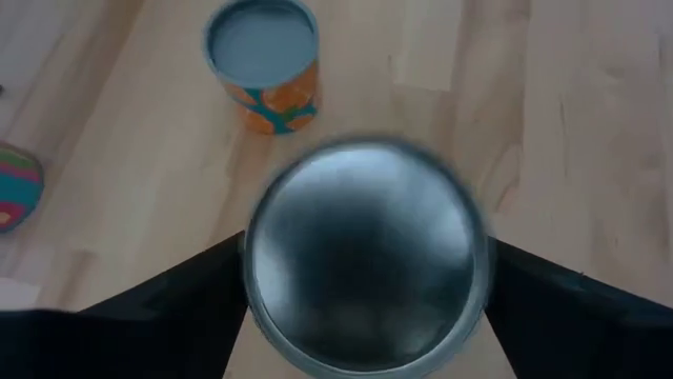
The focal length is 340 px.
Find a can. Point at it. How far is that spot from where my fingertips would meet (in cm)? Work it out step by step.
Where the fingertips would meet: at (370, 252), depth ≈ 11.0 cm
Can: at (260, 33), depth ≈ 19.5 cm
Ahead = object depth - fingertip depth = 19.5 - 11.0 = 8.5 cm
Right of the fingertips ≈ -5.5 cm
Down from the fingertips ≈ -11.1 cm
Total distance = sqrt(ahead^2 + right^2 + down^2) = sqrt(8.5^2 + (-5.5)^2 + (-11.1)^2) = 15.0 cm
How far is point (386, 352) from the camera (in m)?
0.080
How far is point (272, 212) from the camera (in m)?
0.088
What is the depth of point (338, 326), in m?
0.082
